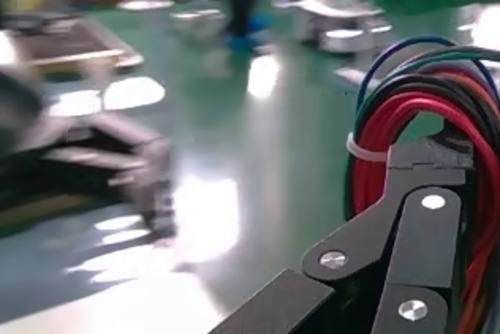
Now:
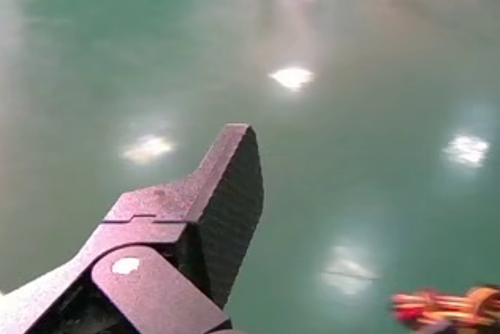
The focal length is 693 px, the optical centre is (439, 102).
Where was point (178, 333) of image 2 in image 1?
on the gripper
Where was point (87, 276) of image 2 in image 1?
on the gripper
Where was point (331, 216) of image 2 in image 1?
out of view
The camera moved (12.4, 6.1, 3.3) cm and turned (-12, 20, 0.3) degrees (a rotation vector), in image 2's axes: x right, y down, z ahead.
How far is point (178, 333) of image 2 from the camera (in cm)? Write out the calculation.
Match in image 1: it moves with the camera, so can't triangulate
Depth by eye: about 8.3 cm
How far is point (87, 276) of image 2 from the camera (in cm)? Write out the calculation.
Match in image 1: it moves with the camera, so can't triangulate
Depth by eye: about 9.9 cm
